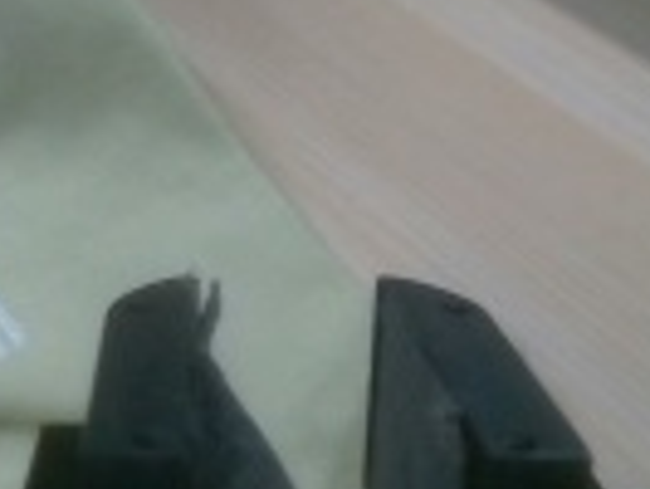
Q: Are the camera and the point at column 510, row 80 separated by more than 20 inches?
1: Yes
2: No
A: 2
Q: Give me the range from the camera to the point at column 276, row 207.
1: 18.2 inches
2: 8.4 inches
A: 2
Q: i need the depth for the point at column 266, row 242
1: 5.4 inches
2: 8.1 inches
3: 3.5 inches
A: 2
